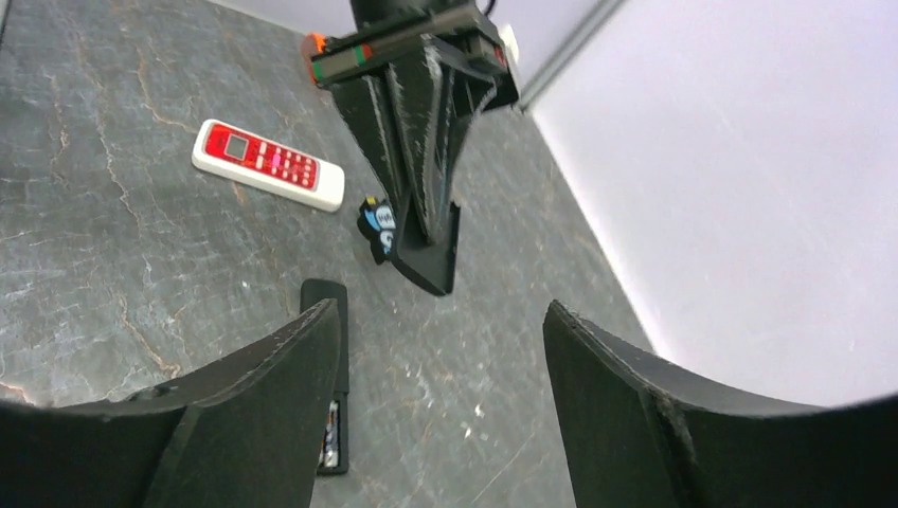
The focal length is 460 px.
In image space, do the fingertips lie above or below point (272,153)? Below.
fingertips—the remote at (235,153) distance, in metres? Approximately 0.326 m.
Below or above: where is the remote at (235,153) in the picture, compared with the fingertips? Above.
